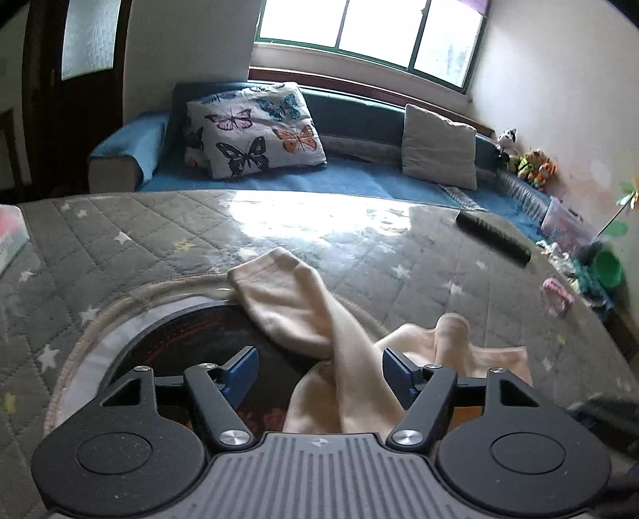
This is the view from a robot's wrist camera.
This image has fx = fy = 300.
1. Taking depth into account, what's the distance between pixel (393, 56) and pixel (218, 117)? Tell me briefly.
roughly 1.89 m
2. What's the camera depth reading for pixel (574, 269)? Tell me briefly.
Close to 1.14 m.
3. please estimate depth for pixel (496, 134)
Answer in a sentence.
Its depth is about 2.08 m.
4. Between pixel (386, 121) and pixel (218, 117), which is nearer the lens? Answer in a sentence.
The nearer one is pixel (218, 117).
5. How far into the scene is pixel (114, 103), counting from the camera? Tell me briefly.
Somewhere near 1.25 m.
